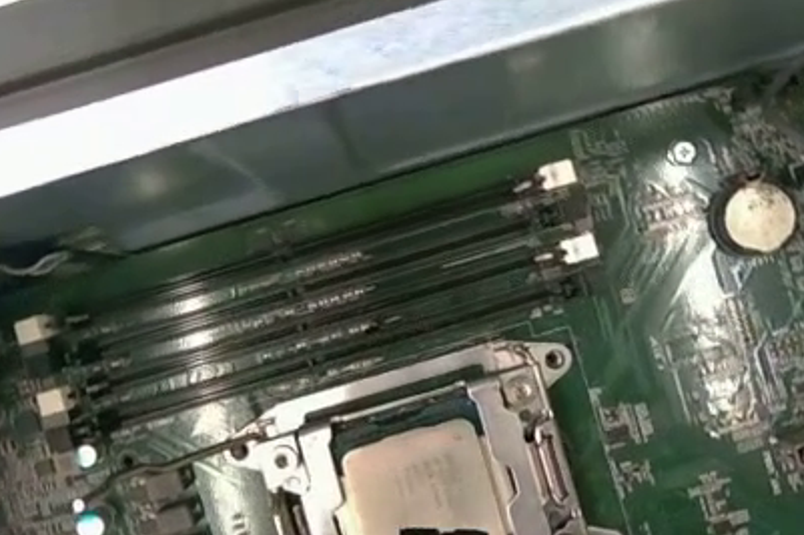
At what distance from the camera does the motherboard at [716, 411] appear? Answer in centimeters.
Approximately 22.7 centimeters.
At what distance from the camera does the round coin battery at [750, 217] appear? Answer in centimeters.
Approximately 22.2 centimeters.
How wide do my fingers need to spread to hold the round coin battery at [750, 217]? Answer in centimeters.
Around 2.4 centimeters, I'd say.
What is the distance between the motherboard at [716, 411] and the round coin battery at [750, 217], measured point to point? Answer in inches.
Looks like 2.2 inches.
